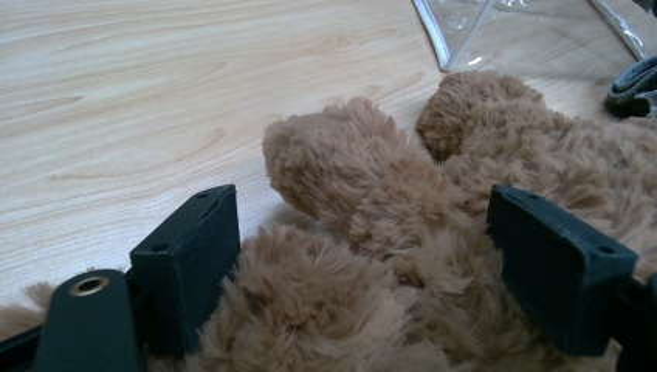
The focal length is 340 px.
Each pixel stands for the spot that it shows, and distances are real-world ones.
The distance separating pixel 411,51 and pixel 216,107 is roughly eighteen centimetres.
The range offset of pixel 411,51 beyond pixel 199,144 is nine centimetres.
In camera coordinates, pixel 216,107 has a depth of twenty-three centimetres.
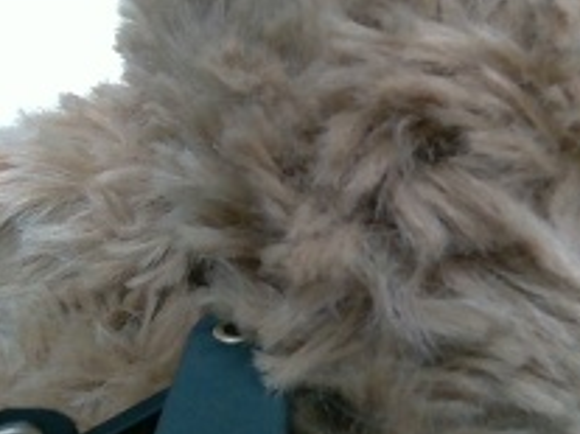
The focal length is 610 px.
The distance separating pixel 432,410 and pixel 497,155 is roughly three centimetres.
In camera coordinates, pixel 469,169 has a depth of six centimetres.
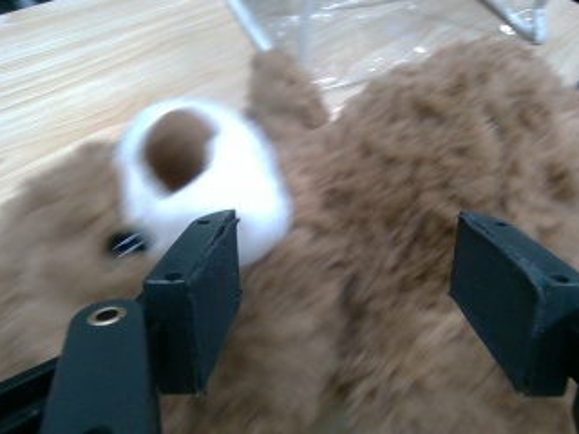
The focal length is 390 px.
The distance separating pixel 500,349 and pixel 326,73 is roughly twenty-eight centimetres.
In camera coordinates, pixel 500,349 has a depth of eight centimetres.
